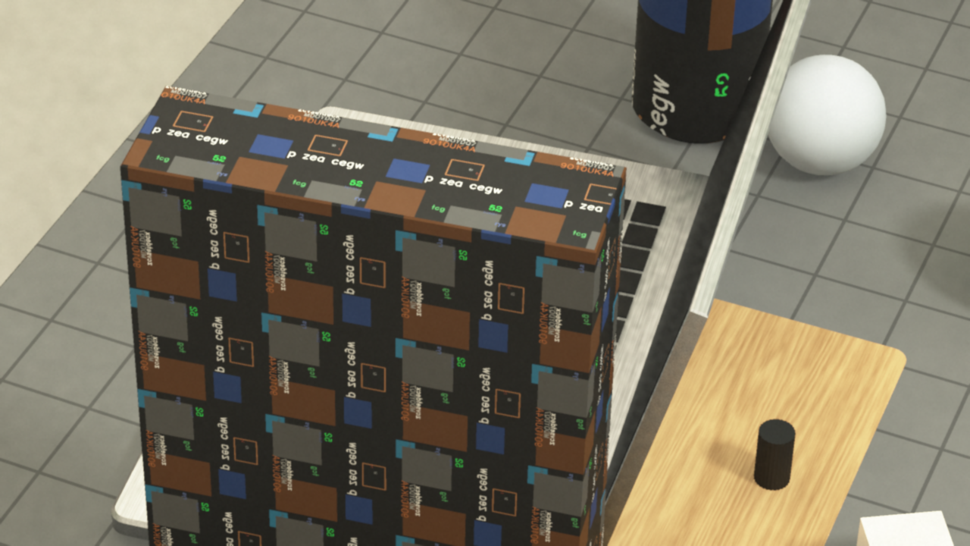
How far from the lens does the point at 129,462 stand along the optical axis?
4.801 ft

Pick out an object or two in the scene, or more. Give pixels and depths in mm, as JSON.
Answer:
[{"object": "ball", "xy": [827, 115], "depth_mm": 1597}]

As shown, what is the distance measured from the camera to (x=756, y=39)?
1622 millimetres

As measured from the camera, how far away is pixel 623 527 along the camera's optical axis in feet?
4.713

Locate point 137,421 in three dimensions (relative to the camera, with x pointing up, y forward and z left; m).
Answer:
(-0.073, 1.486, 0.171)

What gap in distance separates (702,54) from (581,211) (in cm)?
47.0

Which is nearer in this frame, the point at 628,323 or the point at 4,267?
the point at 628,323

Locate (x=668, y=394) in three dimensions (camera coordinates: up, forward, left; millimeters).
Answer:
(-51, 1273, -77)

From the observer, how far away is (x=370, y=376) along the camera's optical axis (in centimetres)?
121.5

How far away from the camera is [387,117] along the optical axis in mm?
1654

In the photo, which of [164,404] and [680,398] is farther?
[680,398]

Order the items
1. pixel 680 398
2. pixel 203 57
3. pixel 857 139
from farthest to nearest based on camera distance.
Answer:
pixel 203 57, pixel 857 139, pixel 680 398

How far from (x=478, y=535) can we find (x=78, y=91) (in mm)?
1865

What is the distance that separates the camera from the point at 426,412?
1.220 metres

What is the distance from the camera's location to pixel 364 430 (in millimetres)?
1235

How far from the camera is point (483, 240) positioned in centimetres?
115.3

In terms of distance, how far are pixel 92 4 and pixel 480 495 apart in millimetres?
2002

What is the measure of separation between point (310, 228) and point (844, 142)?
50.5 centimetres
